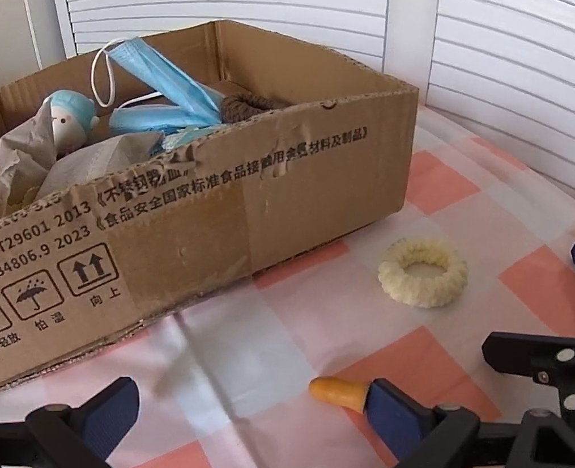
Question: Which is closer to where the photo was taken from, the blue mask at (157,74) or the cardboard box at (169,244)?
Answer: The cardboard box, by the look of it.

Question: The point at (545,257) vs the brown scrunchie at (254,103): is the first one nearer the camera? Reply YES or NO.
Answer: YES

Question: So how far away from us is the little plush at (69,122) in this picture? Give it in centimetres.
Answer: Maybe 26.3 centimetres.

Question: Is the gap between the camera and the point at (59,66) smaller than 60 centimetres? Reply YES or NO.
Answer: YES

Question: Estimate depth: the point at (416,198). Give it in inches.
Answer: Somewhere near 10.0 inches.

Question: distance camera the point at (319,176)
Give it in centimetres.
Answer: 18.4 centimetres from the camera.

